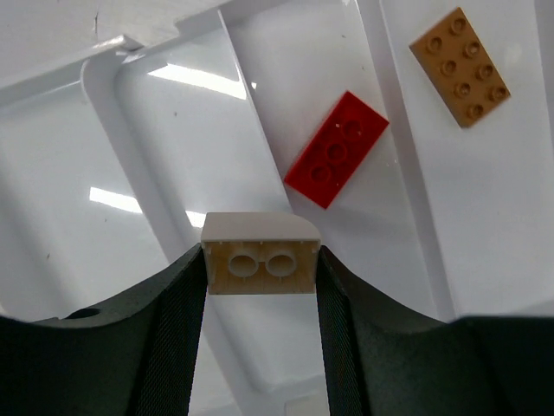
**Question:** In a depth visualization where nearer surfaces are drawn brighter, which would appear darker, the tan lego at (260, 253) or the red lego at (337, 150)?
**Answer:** The red lego

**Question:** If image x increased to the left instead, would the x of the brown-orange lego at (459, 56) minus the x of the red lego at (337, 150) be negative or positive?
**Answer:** Negative

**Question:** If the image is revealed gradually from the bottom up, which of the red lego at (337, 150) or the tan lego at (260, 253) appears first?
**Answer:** The tan lego

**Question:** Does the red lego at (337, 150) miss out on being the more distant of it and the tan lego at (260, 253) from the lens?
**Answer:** No

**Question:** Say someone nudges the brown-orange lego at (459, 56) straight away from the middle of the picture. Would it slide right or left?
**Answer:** Right

